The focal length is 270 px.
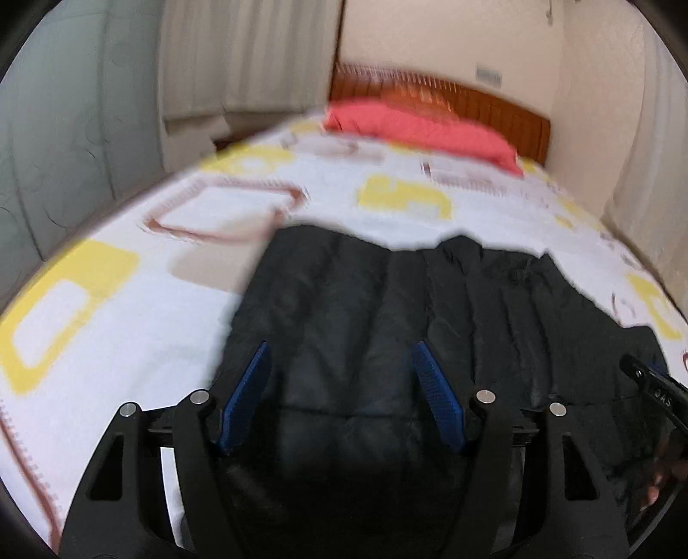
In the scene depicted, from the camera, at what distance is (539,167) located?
1230mm

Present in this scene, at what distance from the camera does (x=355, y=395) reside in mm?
126

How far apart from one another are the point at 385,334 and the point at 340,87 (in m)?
1.588

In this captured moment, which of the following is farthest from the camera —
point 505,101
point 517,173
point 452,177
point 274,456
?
point 505,101

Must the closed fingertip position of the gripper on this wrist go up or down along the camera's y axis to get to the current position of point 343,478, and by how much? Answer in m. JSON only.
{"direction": "down", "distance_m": 0.055}

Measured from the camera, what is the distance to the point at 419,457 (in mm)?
104

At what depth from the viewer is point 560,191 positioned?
36.31 inches

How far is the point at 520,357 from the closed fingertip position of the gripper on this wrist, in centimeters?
13.6

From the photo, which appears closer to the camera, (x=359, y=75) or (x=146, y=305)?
(x=146, y=305)

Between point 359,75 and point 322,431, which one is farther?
point 359,75

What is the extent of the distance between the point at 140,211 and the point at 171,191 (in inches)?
3.37

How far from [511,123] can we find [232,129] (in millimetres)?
1808

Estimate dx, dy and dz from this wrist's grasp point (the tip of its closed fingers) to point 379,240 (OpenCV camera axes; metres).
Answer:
(0.047, -0.087, 0.213)

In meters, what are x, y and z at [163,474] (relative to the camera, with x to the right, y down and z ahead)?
(-0.114, 0.122, 0.104)

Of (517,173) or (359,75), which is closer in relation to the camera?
(517,173)

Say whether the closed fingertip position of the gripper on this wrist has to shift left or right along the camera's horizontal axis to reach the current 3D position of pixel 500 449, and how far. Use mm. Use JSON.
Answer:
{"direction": "right", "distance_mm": 40}

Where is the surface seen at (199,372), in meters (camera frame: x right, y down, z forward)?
(-0.108, 0.069, 0.169)

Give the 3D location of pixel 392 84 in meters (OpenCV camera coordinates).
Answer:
(0.276, -1.119, 1.207)

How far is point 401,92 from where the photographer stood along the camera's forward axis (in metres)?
0.983

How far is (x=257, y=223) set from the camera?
0.349 meters

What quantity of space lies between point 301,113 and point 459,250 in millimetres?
1522

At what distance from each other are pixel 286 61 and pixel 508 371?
1.748 meters

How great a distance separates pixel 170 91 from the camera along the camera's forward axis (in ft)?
4.274

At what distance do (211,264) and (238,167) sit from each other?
0.377 m

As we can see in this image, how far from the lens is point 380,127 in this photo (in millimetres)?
950

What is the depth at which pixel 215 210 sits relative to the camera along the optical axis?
0.371 m

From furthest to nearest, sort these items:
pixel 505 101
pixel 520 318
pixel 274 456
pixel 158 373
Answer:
pixel 505 101 > pixel 520 318 > pixel 158 373 > pixel 274 456
